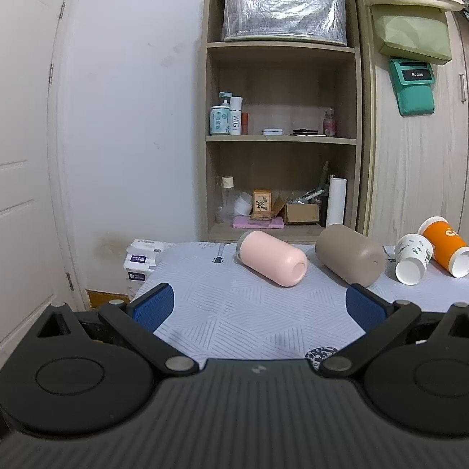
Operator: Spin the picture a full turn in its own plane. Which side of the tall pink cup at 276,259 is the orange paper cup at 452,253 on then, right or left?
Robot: Right
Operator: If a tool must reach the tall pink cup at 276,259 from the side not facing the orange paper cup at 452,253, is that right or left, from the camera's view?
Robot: Left
